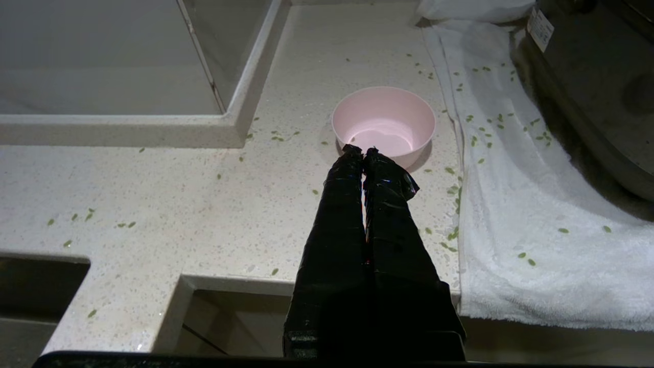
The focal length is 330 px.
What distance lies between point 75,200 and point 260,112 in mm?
227

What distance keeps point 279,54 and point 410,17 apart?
0.733ft

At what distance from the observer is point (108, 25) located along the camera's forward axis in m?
0.272

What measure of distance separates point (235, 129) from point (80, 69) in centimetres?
14.5

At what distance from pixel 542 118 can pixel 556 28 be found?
9.7cm

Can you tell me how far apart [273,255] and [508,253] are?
21.3 centimetres

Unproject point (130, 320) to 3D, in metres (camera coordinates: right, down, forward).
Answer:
(-0.167, 0.112, 0.282)

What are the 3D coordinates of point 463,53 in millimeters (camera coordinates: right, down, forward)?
(196, -192, 475)

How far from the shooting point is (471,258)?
0.983 feet

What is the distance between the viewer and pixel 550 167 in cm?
35.2

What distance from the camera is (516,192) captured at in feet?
1.110

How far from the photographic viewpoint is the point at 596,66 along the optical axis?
30.2 centimetres

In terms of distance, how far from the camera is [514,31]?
495 mm

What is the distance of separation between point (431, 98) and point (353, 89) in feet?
0.332

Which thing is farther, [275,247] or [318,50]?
[318,50]

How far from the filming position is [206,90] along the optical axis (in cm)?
31.8

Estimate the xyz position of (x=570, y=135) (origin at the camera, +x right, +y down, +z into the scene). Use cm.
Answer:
(27.4, -5.9, 37.1)

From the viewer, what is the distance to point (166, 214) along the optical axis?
0.342 metres

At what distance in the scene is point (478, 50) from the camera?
0.475 meters
